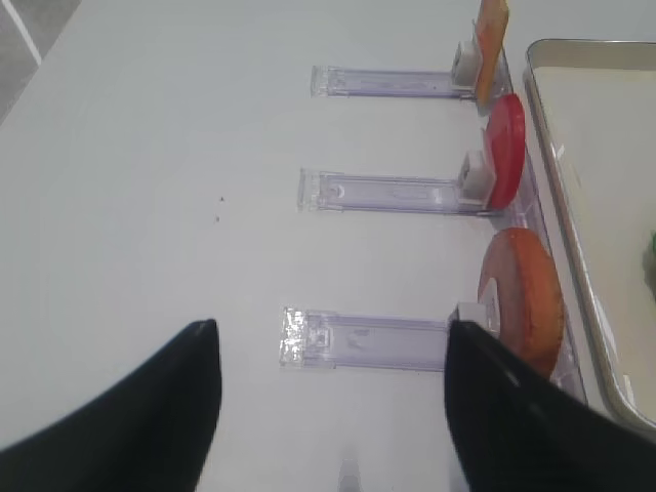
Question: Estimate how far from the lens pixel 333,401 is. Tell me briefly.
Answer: Its depth is about 31.6 cm.

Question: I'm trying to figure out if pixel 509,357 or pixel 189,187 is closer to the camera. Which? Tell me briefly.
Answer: Pixel 509,357 is nearer.

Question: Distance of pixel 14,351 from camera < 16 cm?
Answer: No.

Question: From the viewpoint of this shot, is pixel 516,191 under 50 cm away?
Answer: Yes.

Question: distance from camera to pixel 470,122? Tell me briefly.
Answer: 45.2 cm.

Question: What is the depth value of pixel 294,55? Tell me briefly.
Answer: I'd estimate 51.7 cm.

